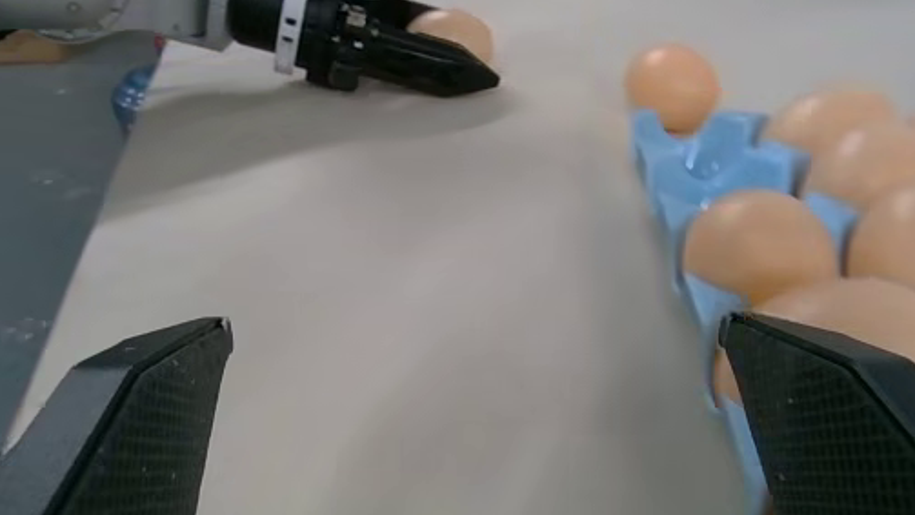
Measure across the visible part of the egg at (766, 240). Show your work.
Physical size ~ 3.9 cm
Edge pixels: (684, 270), (820, 221)
Size in pixels = sqrt((820 - 684)**2 + (270 - 221)**2) = 145 px
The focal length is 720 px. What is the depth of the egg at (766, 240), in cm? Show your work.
Distance = focal length * physical size / size in pixels = 720 * 3.9 / 145 = 19.4 cm
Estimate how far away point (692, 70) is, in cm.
34.8
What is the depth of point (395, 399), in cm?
20.1
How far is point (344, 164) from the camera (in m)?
0.322
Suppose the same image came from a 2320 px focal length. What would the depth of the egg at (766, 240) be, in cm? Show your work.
Distance = focal length * physical size / size in pixels = 2320 * 3.9 / 145 = 62.4 cm
